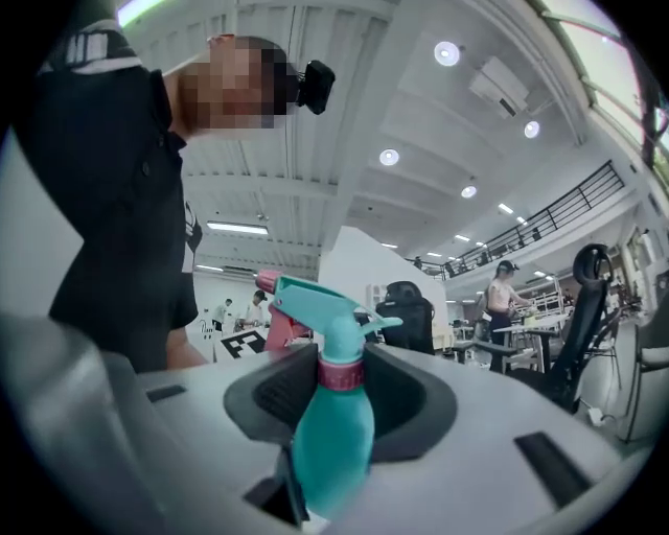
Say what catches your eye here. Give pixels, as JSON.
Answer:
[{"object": "pink trigger", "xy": [280, 325]}, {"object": "pink collar", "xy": [341, 373]}]

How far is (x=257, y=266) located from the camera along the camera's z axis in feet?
14.53
